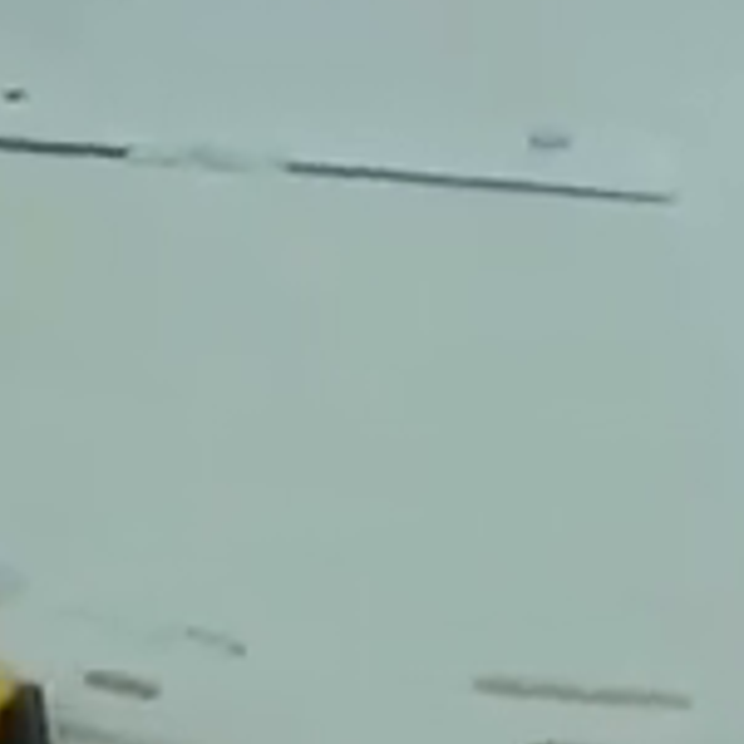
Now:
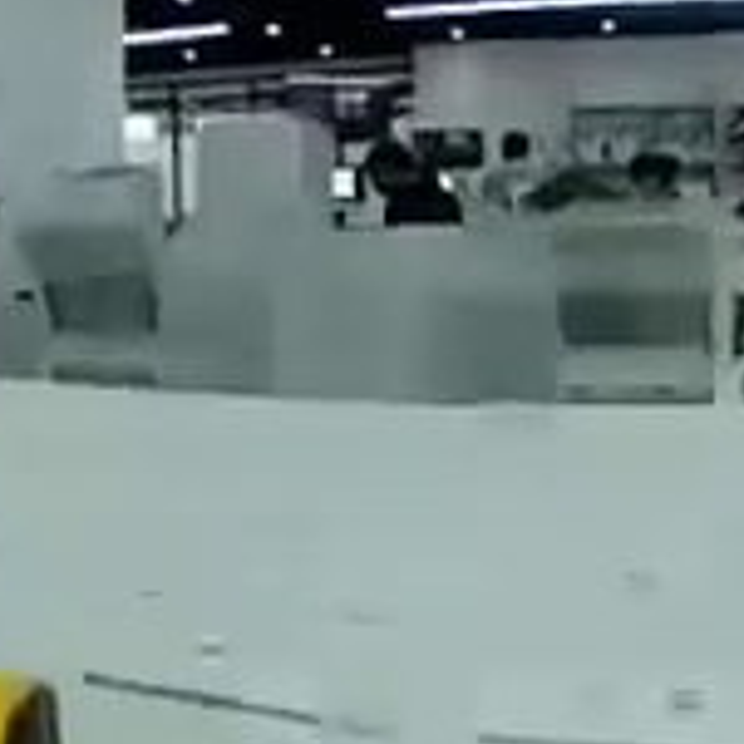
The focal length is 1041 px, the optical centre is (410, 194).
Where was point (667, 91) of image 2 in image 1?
out of view
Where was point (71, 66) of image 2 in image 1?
out of view
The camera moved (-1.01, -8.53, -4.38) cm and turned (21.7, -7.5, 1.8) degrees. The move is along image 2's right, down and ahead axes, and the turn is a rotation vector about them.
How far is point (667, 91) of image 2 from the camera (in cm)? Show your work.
In image 1: out of view, so can't triangulate
Estimated depth ≈ 481.5 cm
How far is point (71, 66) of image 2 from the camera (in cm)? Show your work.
In image 1: out of view, so can't triangulate
Estimated depth ≈ 314.6 cm
